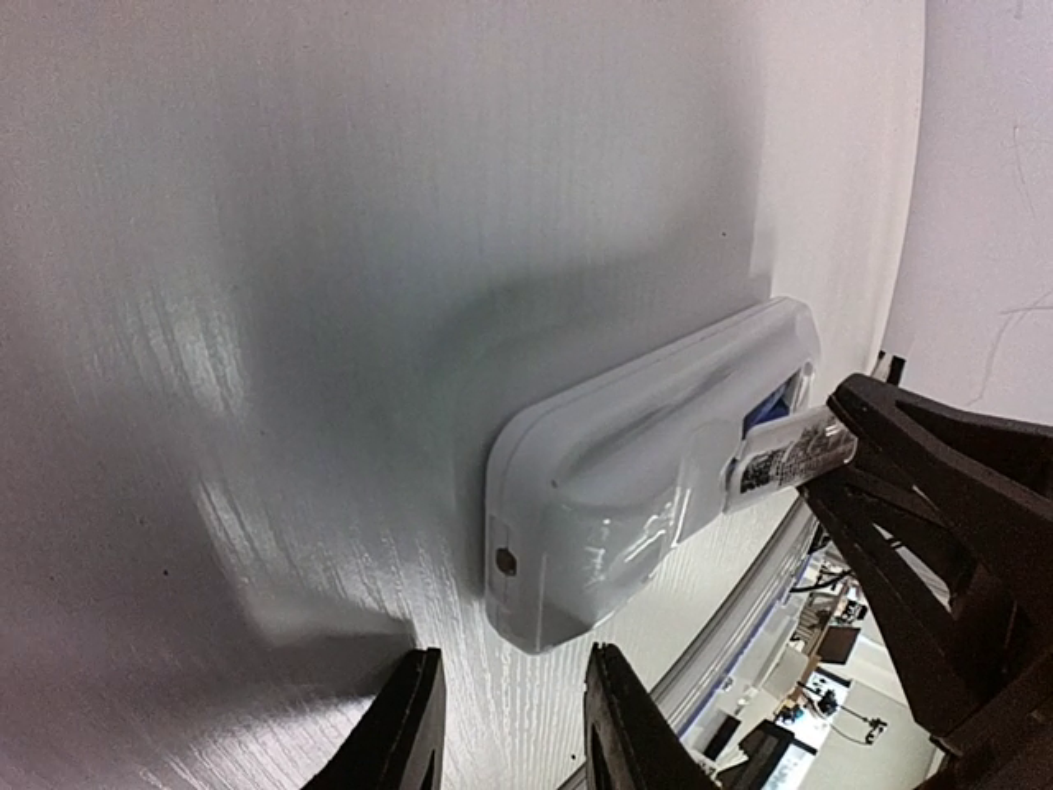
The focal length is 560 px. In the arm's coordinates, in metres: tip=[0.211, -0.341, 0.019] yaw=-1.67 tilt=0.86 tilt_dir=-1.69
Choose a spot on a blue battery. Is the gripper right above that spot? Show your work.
Blue battery: pixel (767, 405)
Spot straight below the gripper: (460, 640)
Error right in the image ~ 0.075 m
Error up in the image ~ 0.031 m
Image right, in the arm's axes = (cos(yaw), sin(yaw)) = (cos(-1.67), sin(-1.67)) = (-0.099, -0.995)
Image up, in the arm's axes = (-sin(yaw), cos(yaw)) = (0.995, -0.099)
Move = error right * image right + error up * image up = 0.075 * (-0.099, -0.995) + 0.031 * (0.995, -0.099) = (0.023, -0.078) m
New position = tip + move = (0.211, -0.341) + (0.023, -0.078) = (0.234, -0.419) m
Length of the move = sqrt(0.023**2 + (-0.078)**2) = 0.081 m
Lined up (within 0.02 m)? 0.081 >= 0.02, so no
